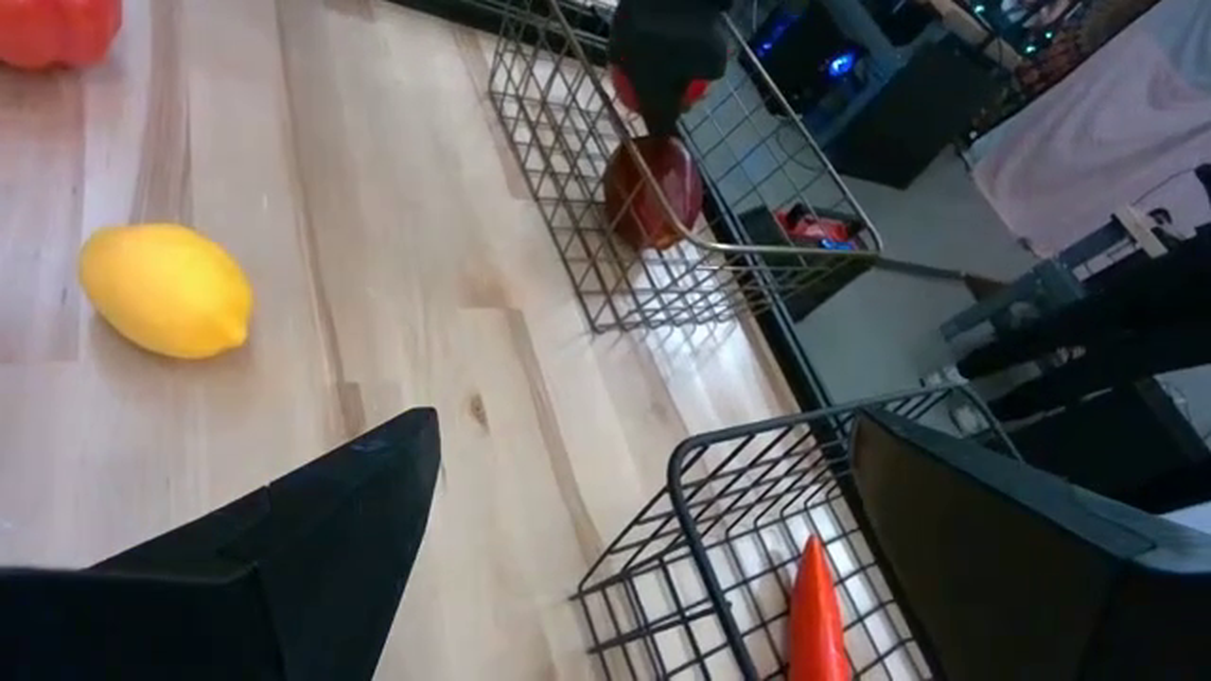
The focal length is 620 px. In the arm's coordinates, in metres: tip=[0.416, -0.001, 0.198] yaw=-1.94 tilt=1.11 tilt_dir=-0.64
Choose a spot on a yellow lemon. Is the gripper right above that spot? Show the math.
Yellow lemon: at (161, 277)
Where the gripper would land: (383, 664)
Offset right in the picture ≈ -0.127 m
Offset up in the picture ≈ 0.117 m
Picture right, in the arm's axes = (cos(yaw), sin(yaw)) = (cos(-1.94), sin(-1.94)) = (-0.361, -0.933)
Picture up, in the arm's axes = (-sin(yaw), cos(yaw)) = (0.933, -0.361)
Move = offset right · picture right + offset up · picture up = -0.127 · (-0.361, -0.933) + 0.117 · (0.933, -0.361) = (0.155, 0.076) m
New position = tip + move = (0.416, -0.001) + (0.155, 0.076) = (0.571, 0.075) m
Distance to move = √(0.155² + 0.076²) = 0.173 m
Lined up (within 0.02 m)? 0.173 ≥ 0.02, so no
